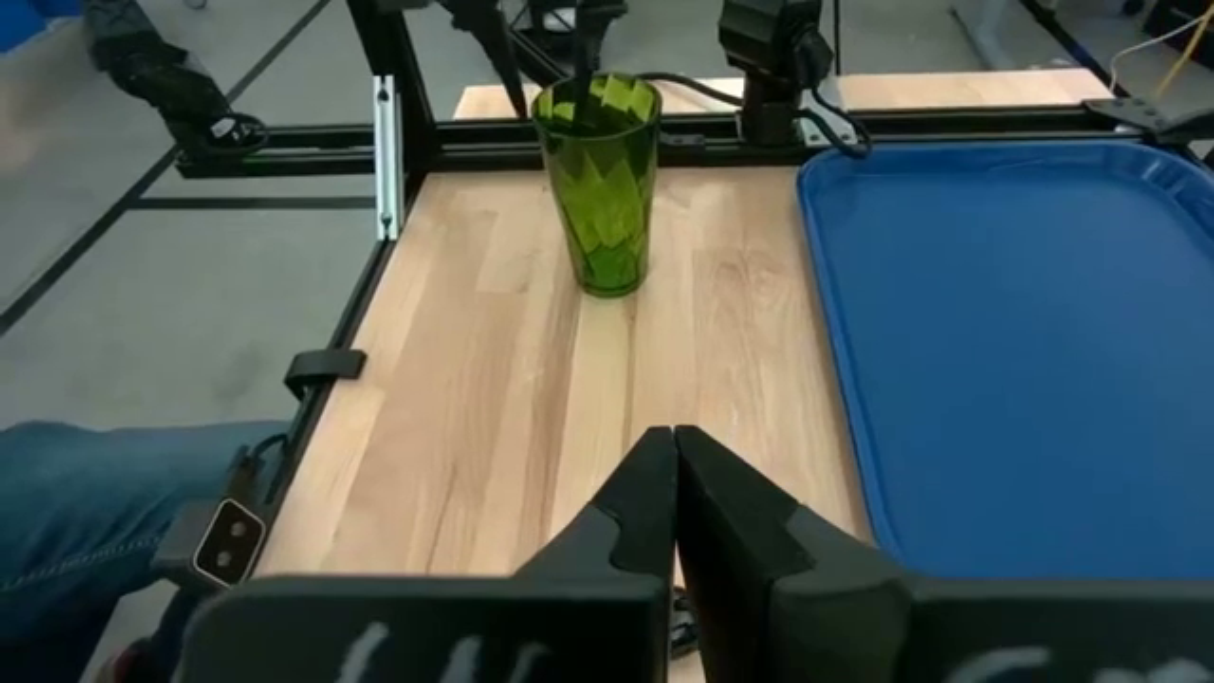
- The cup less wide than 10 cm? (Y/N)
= Y
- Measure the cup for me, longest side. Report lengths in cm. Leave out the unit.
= 15.6
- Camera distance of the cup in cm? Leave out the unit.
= 46.6
